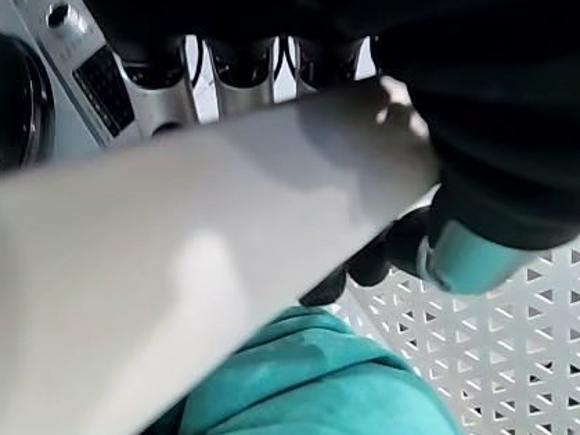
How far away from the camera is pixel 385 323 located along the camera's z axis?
0.862 feet

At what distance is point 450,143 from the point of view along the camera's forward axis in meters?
0.075

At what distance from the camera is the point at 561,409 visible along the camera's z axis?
0.701 feet

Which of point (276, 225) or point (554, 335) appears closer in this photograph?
point (276, 225)

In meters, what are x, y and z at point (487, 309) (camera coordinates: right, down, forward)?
(0.101, 0.047, 0.221)

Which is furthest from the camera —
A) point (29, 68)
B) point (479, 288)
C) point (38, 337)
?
point (29, 68)

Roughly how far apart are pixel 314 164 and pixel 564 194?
0.133ft

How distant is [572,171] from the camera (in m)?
0.063

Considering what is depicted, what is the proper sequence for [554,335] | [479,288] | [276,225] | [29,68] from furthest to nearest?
[29,68], [554,335], [479,288], [276,225]

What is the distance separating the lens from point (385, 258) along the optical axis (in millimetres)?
121

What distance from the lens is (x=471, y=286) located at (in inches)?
3.95

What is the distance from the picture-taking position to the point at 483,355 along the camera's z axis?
0.751ft

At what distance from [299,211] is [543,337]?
0.190 meters

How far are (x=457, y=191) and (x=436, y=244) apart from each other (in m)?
0.019

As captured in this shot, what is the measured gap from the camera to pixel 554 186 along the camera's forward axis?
6.8 centimetres

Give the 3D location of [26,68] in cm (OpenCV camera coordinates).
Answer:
(-35.8, -20.2, 59.2)

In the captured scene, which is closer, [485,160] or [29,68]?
[485,160]

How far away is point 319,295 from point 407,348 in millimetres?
160

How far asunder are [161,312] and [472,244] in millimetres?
65

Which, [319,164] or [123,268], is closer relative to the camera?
[123,268]

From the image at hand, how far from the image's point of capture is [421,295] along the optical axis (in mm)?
242

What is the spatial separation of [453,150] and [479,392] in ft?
0.664

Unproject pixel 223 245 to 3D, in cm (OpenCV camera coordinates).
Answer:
(-1.0, 0.4, 6.5)
